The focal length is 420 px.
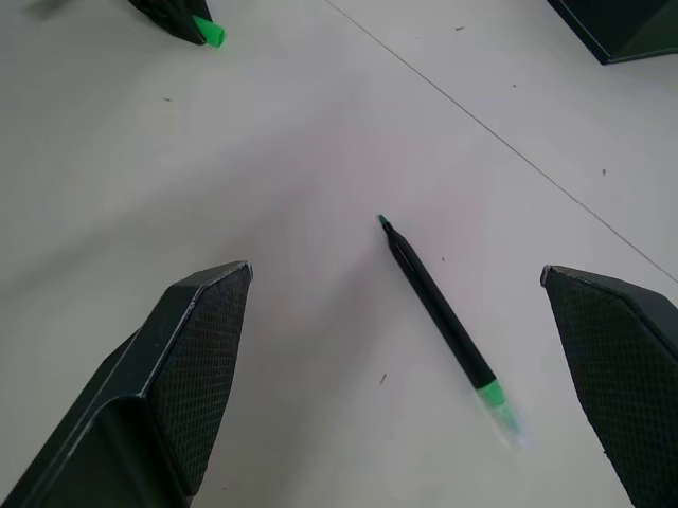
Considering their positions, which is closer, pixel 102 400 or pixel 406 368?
pixel 102 400

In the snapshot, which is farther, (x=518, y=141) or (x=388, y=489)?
(x=518, y=141)

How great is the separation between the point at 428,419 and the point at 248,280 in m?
0.109

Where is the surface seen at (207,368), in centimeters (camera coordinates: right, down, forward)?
(-2.3, 2.1, 7.4)

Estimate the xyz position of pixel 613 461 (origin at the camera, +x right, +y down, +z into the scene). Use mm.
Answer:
(50, 38, 74)

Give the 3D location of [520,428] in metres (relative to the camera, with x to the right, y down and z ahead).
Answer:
(0.078, 0.073, 0.172)

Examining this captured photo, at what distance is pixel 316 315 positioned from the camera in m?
0.178

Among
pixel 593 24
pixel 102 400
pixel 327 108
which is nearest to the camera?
pixel 102 400

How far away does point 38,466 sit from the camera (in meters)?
0.051

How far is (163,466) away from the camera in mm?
62

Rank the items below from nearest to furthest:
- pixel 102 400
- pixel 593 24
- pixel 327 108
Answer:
1. pixel 102 400
2. pixel 327 108
3. pixel 593 24

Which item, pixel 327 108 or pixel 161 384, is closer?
pixel 161 384

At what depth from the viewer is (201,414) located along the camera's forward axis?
7.2 cm

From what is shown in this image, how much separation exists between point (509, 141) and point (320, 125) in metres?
0.123

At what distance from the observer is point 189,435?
67 millimetres

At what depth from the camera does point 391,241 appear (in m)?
0.203

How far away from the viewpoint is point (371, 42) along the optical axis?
274mm

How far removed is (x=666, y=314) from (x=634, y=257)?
0.214 meters

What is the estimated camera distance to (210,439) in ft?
0.248

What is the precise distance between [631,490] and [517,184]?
204 millimetres

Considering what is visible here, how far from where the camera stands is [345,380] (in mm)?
168

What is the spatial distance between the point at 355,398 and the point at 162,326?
116 mm

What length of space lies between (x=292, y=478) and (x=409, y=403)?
56 mm
